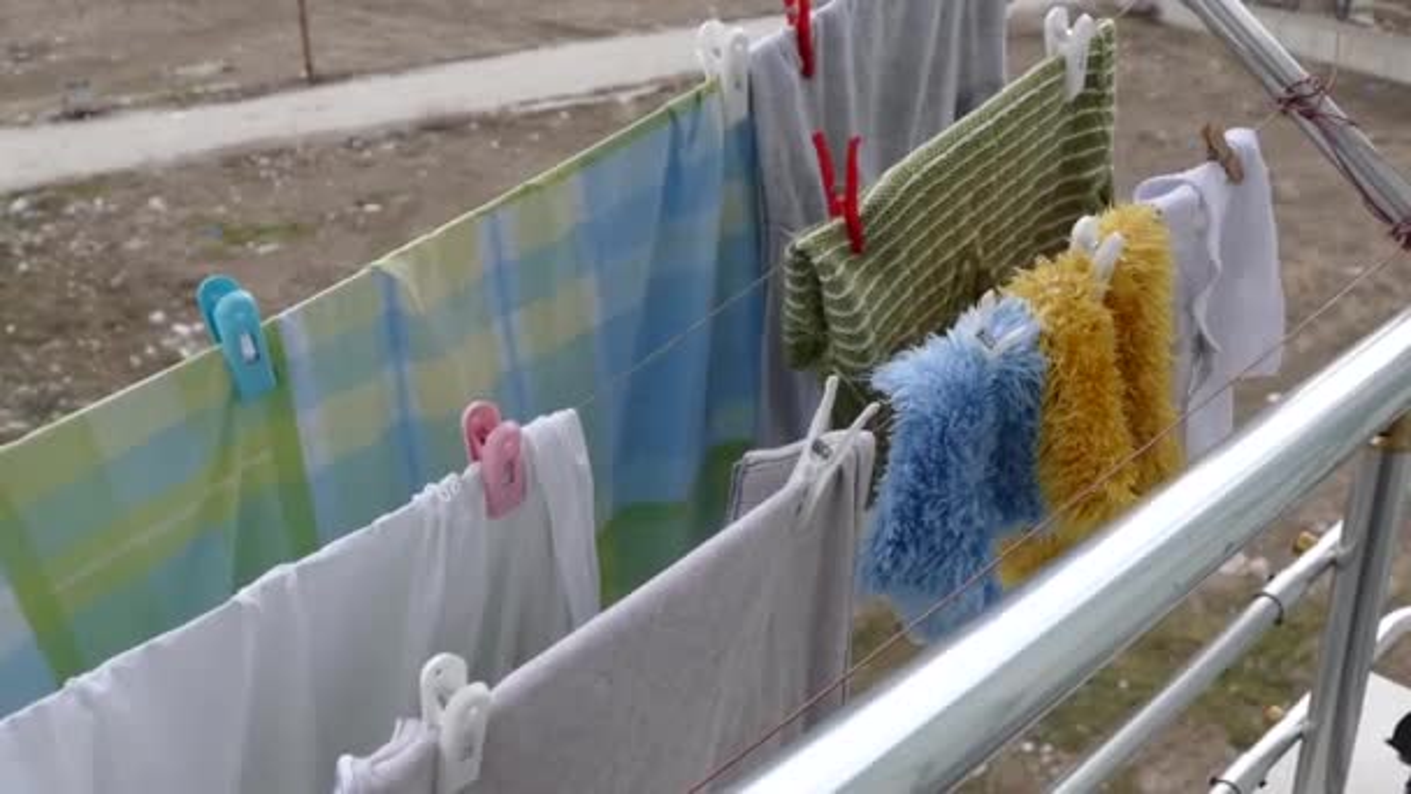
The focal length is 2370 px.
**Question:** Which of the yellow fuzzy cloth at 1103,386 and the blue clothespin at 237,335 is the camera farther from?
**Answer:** the yellow fuzzy cloth

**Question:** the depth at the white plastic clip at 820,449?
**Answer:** 134.1 cm

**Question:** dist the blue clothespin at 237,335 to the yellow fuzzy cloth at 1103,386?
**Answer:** 55.7 cm

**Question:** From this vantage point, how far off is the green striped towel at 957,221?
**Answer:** 156.9 cm

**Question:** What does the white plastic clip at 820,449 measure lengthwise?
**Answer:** 7.7 cm

